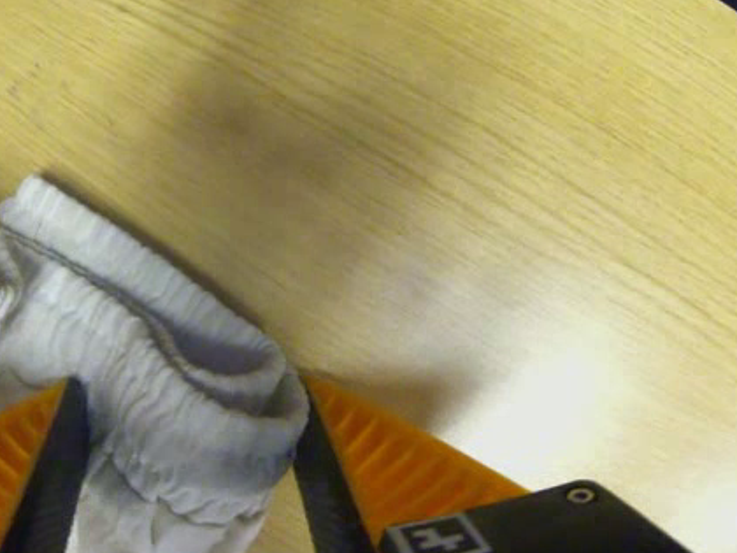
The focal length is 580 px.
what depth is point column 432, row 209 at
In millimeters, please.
Its depth is about 155 mm.
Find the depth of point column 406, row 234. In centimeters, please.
I'd estimate 15.5 cm.
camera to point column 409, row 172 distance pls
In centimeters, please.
About 15.4 cm from the camera.
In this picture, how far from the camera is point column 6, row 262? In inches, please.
Depth: 4.7 in.
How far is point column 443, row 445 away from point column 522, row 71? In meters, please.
I get 0.116 m.
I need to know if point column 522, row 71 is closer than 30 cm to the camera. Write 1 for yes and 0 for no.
1
